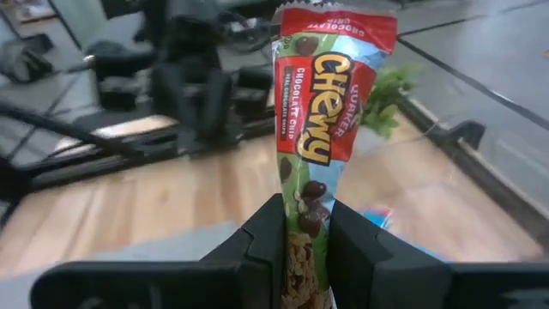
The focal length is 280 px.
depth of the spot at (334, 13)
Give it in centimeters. Around 8.0 centimeters
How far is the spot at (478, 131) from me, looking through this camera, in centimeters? Around 42.6 centimeters
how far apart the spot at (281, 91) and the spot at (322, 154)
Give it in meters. Around 0.022 meters
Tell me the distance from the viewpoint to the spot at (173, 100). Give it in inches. Around 11.1 inches
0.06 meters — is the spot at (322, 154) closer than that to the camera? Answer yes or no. No
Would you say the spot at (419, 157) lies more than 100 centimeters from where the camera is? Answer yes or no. No
